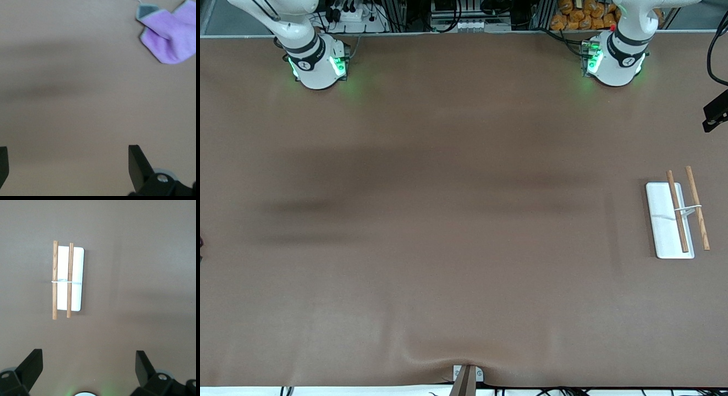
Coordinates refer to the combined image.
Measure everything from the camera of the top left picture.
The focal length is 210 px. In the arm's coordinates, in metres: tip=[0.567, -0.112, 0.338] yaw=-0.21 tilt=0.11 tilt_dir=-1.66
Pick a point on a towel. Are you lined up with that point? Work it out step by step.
Towel: at (179, 31)
Spot straight below the gripper: (74, 67)
Offset right in the picture ≈ 0.236 m
Offset up in the picture ≈ 0.084 m
Picture right, in the arm's axes = (cos(yaw), sin(yaw)) = (cos(-0.21), sin(-0.21)) = (0.978, -0.208)
Picture up, in the arm's axes = (-sin(yaw), cos(yaw)) = (0.208, 0.978)
Move = offset right × picture right + offset up × picture up = 0.236 × (0.978, -0.208) + 0.084 × (0.208, 0.978) = (0.248, 0.033) m
New position = tip + move = (0.567, -0.112) + (0.248, 0.033) = (0.815, -0.079) m
Length of the move = √(0.248² + 0.033²) = 0.250 m
Lined up (within 0.02 m)? 0.250 ≥ 0.02, so no
